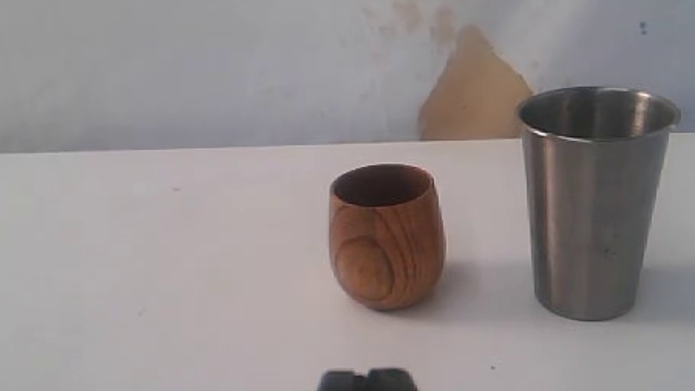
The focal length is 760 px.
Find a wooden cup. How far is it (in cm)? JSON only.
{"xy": [386, 237], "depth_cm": 44.3}
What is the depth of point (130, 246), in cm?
59.2
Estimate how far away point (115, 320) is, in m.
0.500
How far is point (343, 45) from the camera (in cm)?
76.0
